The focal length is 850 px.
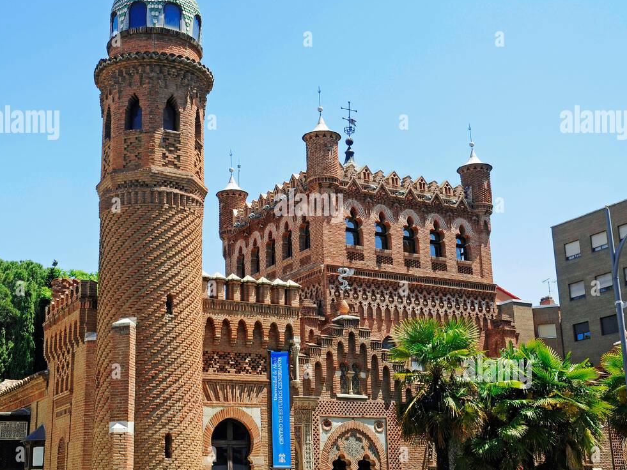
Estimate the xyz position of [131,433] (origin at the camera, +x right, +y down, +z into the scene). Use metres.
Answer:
(-5.30, 5.81, 24.67)

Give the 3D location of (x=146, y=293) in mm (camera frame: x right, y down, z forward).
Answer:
(-5139, 1795, 25953)

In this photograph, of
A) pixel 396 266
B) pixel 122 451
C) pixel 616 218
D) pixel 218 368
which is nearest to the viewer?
pixel 122 451

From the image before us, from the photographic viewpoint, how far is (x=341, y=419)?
3134cm

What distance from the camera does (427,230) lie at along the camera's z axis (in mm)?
40939

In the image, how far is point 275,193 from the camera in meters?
41.6

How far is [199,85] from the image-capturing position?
29.0 metres

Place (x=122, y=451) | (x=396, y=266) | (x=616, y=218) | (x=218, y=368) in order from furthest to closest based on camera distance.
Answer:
(x=616, y=218)
(x=396, y=266)
(x=218, y=368)
(x=122, y=451)

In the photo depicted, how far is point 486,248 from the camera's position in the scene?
139 ft

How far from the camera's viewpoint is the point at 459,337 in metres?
26.4

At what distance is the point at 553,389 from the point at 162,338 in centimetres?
1210

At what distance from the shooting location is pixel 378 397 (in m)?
32.6

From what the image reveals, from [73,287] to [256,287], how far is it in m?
6.37

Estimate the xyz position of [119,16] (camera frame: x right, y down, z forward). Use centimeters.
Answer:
(-659, -743, 2880)

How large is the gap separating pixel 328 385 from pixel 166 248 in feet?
28.9

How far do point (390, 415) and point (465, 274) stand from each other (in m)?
11.0

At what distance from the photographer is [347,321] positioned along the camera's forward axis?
32.7m

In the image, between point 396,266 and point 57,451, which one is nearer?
point 57,451

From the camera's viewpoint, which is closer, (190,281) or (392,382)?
(190,281)

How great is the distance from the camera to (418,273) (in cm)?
3981

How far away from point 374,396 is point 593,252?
92.0 feet

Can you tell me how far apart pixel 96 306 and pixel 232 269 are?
17704 mm
